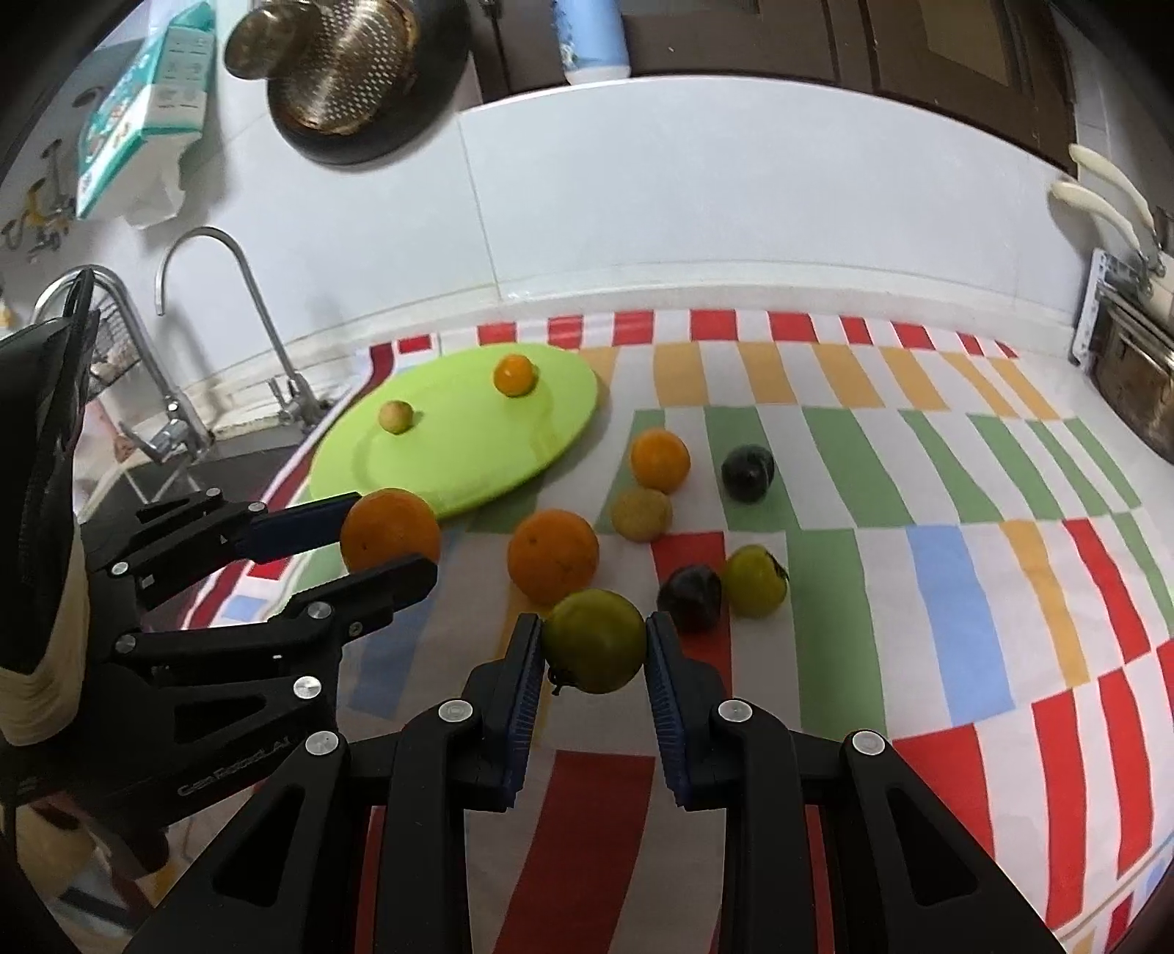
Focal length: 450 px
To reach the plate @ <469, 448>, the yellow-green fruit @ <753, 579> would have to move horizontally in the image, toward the left.
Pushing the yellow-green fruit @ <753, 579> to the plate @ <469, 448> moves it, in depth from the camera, farther
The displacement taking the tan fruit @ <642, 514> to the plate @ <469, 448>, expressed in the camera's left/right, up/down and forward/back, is 10.6 cm to the left, 4.2 cm up and 8.6 cm forward.
